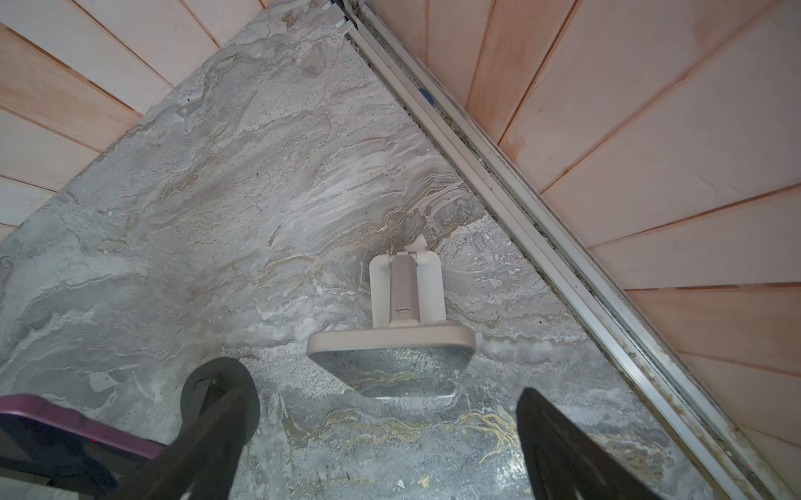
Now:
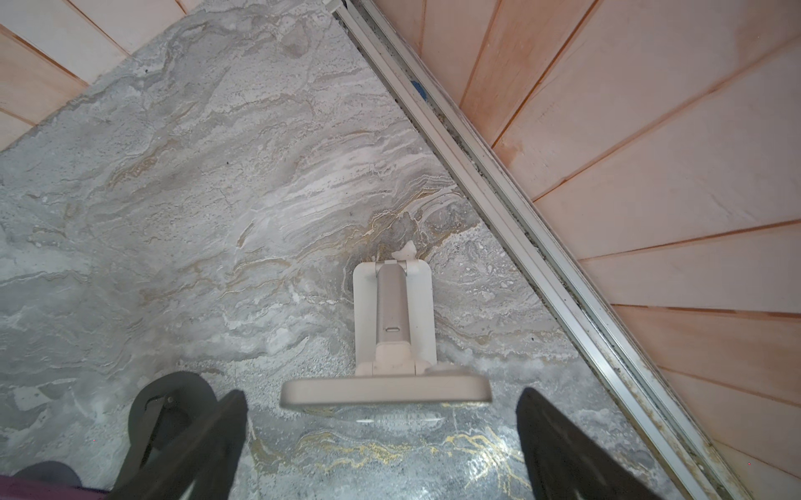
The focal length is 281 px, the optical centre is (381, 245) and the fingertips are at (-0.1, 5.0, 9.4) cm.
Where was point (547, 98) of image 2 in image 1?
[541, 95]
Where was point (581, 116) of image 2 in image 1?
[574, 110]
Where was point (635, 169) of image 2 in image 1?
[627, 155]
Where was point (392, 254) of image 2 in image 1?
[404, 247]
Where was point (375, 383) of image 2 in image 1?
[381, 333]
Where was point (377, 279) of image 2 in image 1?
[390, 269]
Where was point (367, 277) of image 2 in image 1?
[381, 268]
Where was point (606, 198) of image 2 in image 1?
[605, 185]
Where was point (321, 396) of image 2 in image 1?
[338, 345]
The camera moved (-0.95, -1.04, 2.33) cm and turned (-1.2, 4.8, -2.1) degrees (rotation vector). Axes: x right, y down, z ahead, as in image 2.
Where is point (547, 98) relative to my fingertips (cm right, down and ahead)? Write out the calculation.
Same point in image 1: (541, 95)
Lens distortion: small
With the camera's turn undone = (541, 95) rotated by (1.2, -4.8, 2.1) degrees = (518, 99)
Shift in x = 518 - 547 = -29 px
Pixels from centre = 518 - 381 = 137 px
Depth = (focal length × move right - pixels from centre × move ahead) / shift = (281 × (-0.95) - 137 × 2.33) / (-29) = (-266.95 - 319.21) / (-29) = -586.16 / (-29) = 20.2 cm
Right of the camera ≈ 12.1 cm
Down from the camera ≈ -10.0 cm
From the fingertips = (right, down, depth) - fingertips = (12.1, -10.0, 20.2) - (-0.1, 5.0, 9.4) = (12.2, -15.0, 10.8) cm
Would the fingertips close on that exact spot? no
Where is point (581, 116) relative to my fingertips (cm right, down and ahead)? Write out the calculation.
Same point in image 1: (574, 110)
Lens distortion: small
With the camera's turn undone = (574, 110) rotated by (1.2, -4.8, 2.1) degrees = (547, 116)
Shift in x = 547 - 581 = -34 px
Pixels from centre = 547 - 381 = 166 px
Depth = (focal length × move right - pixels from centre × move ahead) / shift = (281 × (-0.95) - 166 × 2.33) / (-34) = (-266.95 - 386.78) / (-34) = -653.73 / (-34) = 19.2 cm
Right of the camera ≈ 13.9 cm
Down from the camera ≈ -8.3 cm
From the fingertips = (right, down, depth) - fingertips = (13.9, -8.3, 19.2) - (-0.1, 5.0, 9.4) = (14.0, -13.3, 9.8) cm
Would the fingertips close on that exact spot? no
